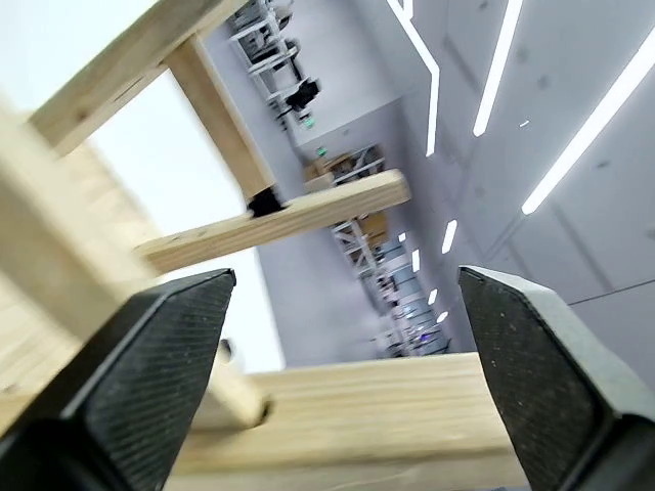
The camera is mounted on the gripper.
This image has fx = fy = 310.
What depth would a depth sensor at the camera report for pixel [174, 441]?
67 mm.
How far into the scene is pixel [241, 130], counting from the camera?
About 187 mm from the camera.
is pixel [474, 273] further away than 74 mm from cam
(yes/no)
Yes
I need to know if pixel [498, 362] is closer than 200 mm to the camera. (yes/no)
Yes
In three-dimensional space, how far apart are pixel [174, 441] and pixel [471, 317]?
Just about 83 mm.
